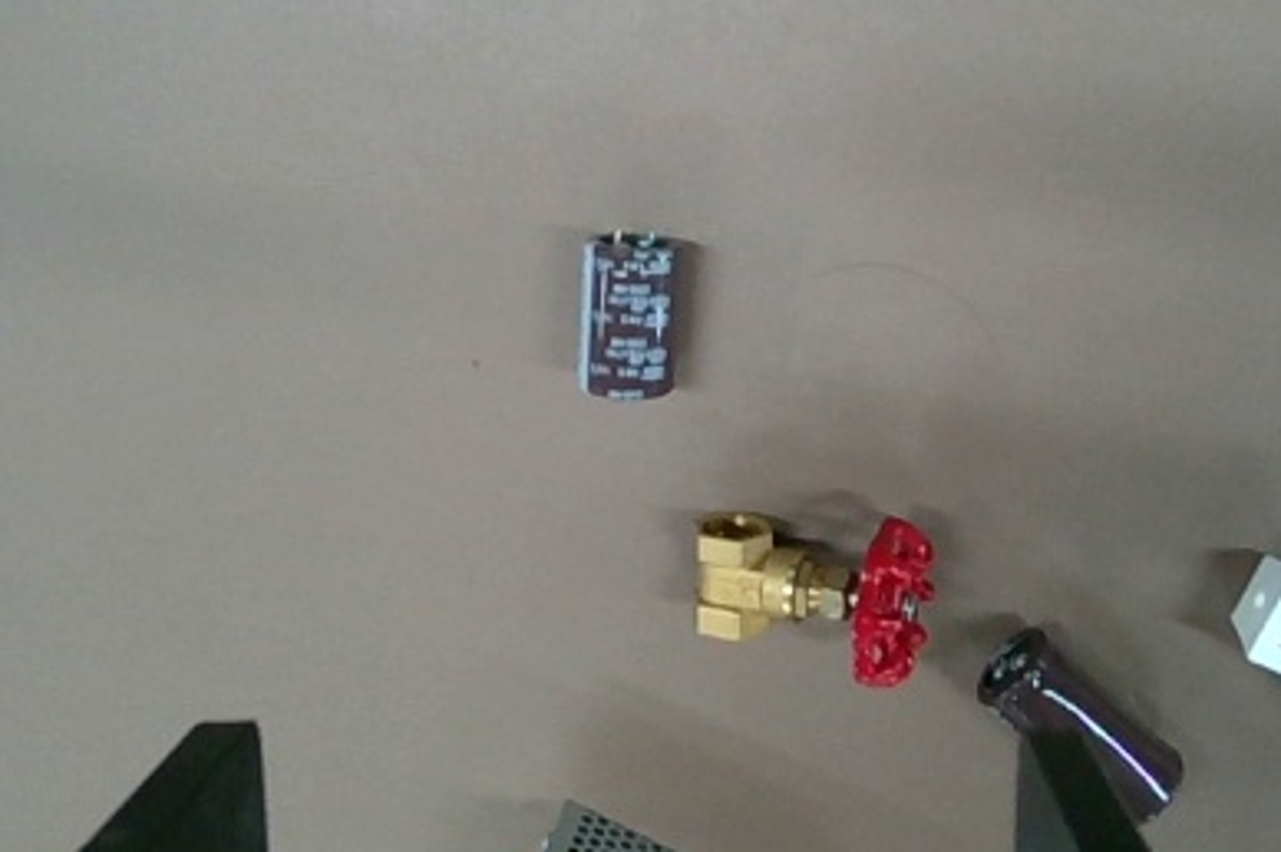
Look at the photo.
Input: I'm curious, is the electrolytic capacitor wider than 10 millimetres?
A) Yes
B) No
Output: A) Yes
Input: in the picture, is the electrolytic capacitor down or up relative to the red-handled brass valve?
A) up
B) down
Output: A) up
